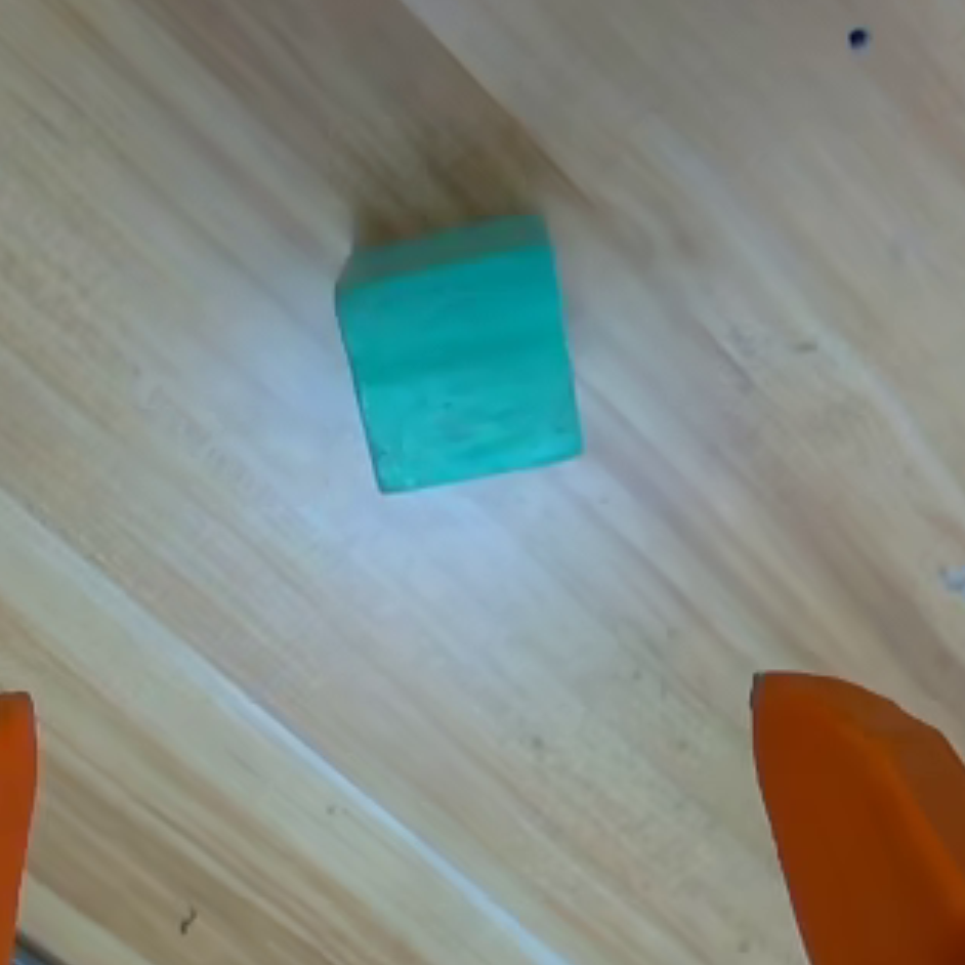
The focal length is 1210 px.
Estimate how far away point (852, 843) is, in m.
0.12
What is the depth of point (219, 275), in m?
0.26
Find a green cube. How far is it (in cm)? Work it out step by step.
Position in the image: (450, 315)
Edge pixels: (353, 376), (564, 332)
Size in pixels = √((564 - 353)² + (376 - 332)²) = 216 px
Actual size ≈ 3.9 cm
Depth = focal length × actual size / size in pixels = 1210 × 3.9 / 216 = 21.8 cm
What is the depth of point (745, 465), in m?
0.27
